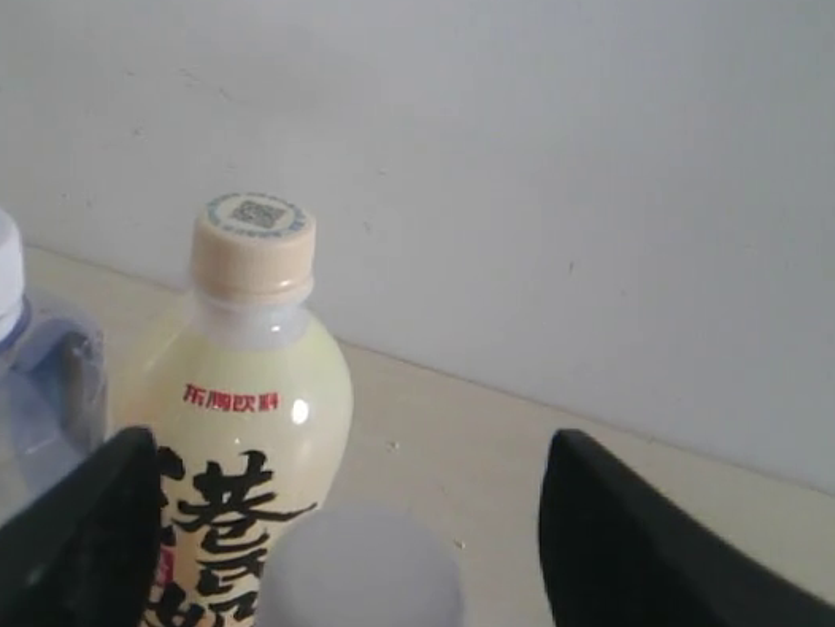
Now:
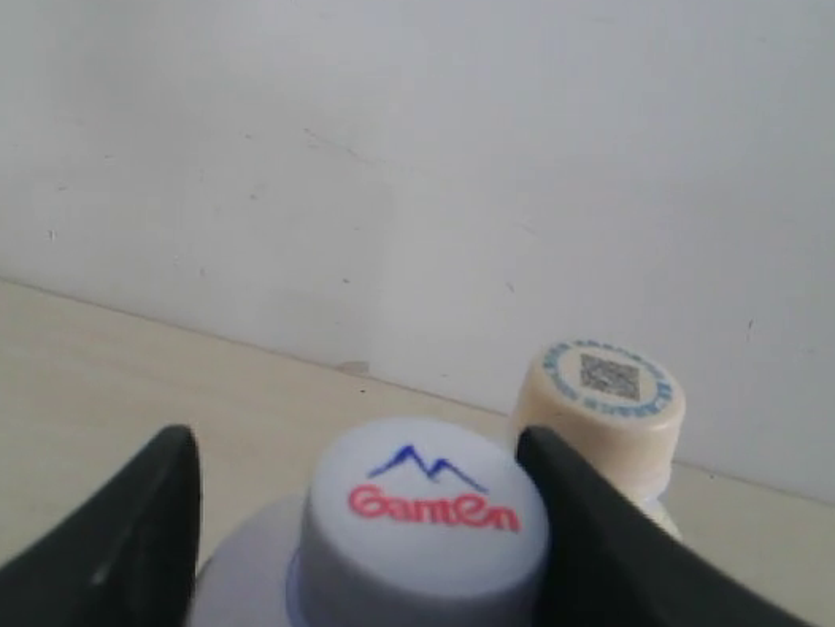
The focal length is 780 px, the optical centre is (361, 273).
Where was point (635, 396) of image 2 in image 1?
[269, 225]
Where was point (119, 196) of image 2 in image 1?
[9, 128]
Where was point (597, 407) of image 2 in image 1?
[232, 230]
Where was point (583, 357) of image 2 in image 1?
[245, 202]
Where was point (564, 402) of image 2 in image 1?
[208, 226]
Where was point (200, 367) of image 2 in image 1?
[80, 293]
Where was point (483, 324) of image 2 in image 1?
[342, 261]
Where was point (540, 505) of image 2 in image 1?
on the gripper
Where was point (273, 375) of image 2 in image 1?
[150, 304]
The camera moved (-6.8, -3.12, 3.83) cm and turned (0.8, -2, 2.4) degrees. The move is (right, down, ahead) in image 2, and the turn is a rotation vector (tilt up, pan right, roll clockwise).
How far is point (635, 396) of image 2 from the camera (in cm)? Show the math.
Match in image 1: (269, 225)
Lens distortion: small
Corrected for the turn = (269, 225) rotated by (-0.8, 2, -2.4) degrees = (295, 239)
Disparity in x = 295 - 635 = -340 px
Pixels from centre = 295 - 361 = -66 px
Depth = (focal length × move right - pixels from centre × move ahead) / disparity = (780 × (-6.8) - (-66) × 3.83) / (-340) = (-5304 - (-252.78)) / (-340) = -5051.22 / (-340) = 14.9 cm
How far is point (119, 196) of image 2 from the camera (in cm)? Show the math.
Match in image 1: (9, 128)
Lens distortion: small
Corrected for the turn = (9, 128) rotated by (-0.8, 2, -2.4) degrees = (37, 155)
Disparity in x = 37 - 119 = -82 px
Pixels from centre = 37 - 361 = -324 px
Depth = (focal length × move right - pixels from centre × move ahead) / disparity = (780 × (-6.8) - (-324) × 3.83) / (-82) = (-5304 - (-1240.92)) / (-82) = -4063.08 / (-82) = 49.5 cm
